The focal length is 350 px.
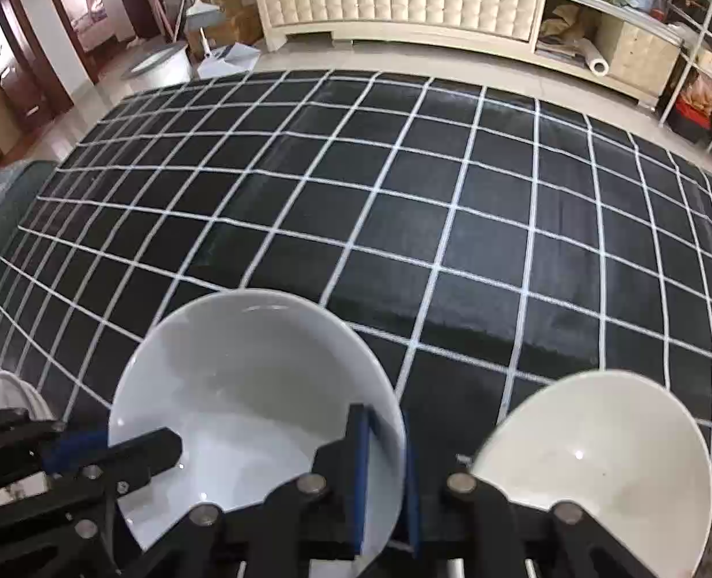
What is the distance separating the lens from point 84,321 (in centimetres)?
20.3

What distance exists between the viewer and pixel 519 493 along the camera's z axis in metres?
0.120

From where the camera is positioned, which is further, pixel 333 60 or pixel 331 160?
pixel 333 60

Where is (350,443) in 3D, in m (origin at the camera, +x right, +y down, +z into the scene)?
(-0.002, 0.043, 0.091)

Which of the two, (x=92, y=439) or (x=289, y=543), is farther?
(x=92, y=439)

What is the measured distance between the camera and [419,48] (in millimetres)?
1209

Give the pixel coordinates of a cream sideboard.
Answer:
[399,10]

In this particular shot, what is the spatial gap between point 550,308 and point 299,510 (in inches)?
6.39

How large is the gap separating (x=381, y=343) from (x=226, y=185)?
167 millimetres

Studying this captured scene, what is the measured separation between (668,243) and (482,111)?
184mm

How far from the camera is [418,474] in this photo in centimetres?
7.9

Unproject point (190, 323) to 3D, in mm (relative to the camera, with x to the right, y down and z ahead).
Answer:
(-64, 12, 126)

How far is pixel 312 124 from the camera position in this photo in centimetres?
26.7

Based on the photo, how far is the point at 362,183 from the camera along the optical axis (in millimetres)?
225

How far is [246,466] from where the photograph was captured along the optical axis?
135mm

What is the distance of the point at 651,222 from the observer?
19.1 centimetres

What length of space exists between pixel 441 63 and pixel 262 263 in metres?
1.315

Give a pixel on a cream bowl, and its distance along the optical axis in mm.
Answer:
[595, 462], 113 mm

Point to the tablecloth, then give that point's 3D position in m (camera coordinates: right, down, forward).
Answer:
[439,210], at (0.050, -0.049, 0.208)

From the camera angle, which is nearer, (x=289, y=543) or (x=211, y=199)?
(x=289, y=543)
